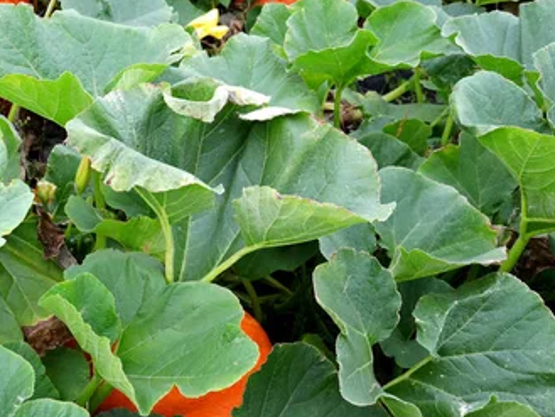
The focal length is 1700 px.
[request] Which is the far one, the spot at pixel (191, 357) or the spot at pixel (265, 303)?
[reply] The spot at pixel (265, 303).
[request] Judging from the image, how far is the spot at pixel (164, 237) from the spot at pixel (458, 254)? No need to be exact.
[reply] Around 0.4m.
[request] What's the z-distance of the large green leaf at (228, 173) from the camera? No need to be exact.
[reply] Around 2.3m.
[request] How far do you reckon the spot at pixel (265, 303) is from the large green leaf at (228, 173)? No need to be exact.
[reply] Around 0.4m.
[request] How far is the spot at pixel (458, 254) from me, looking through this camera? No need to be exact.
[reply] Around 2.3m.
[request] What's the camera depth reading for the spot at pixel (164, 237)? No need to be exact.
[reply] Around 2.3m.
